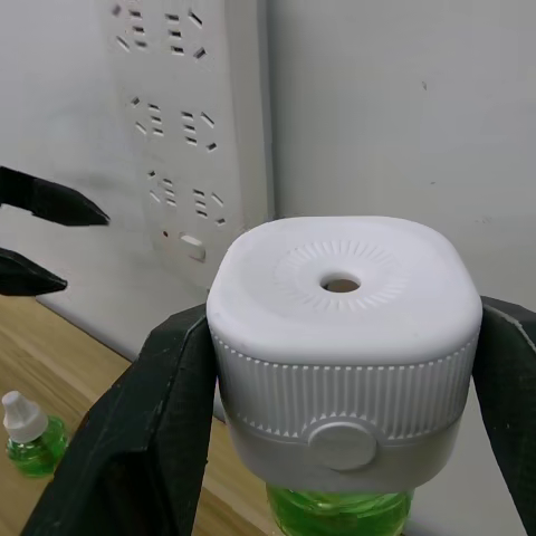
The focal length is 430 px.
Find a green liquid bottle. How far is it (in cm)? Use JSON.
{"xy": [337, 510], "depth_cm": 9.5}
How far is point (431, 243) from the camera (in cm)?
10.7
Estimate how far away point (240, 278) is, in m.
0.093
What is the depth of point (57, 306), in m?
0.532
